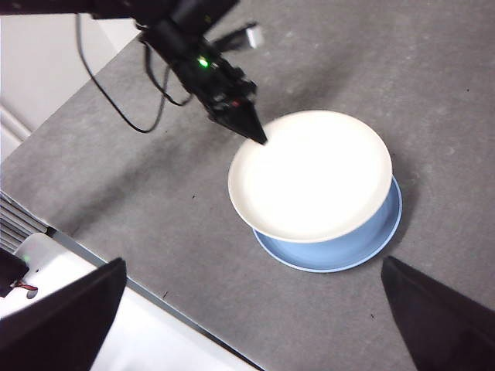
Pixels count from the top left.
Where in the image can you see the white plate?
column 309, row 174
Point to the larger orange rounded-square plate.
not visible
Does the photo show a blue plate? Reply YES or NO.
YES
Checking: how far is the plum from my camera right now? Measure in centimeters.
plum not visible
